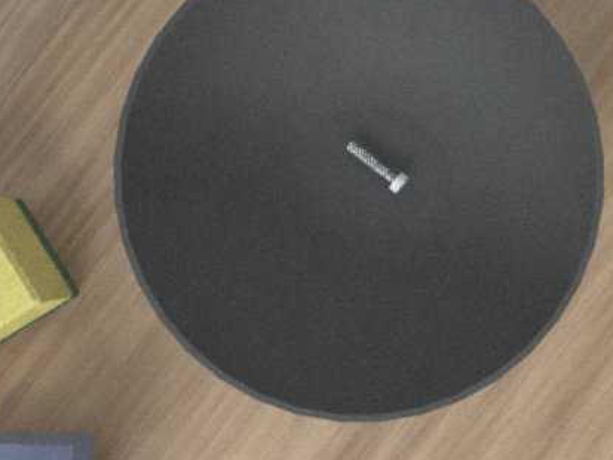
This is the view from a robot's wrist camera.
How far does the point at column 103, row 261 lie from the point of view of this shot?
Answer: 33.6 centimetres
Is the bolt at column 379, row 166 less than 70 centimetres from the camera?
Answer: yes
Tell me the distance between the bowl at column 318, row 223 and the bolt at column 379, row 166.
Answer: 4.1 centimetres
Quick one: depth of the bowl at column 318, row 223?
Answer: 31.1 centimetres
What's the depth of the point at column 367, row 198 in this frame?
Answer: 30.6 centimetres
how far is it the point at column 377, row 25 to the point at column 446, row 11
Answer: 3.3 centimetres
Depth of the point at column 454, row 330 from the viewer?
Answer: 27.8 centimetres
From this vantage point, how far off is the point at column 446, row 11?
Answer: 27.1 centimetres
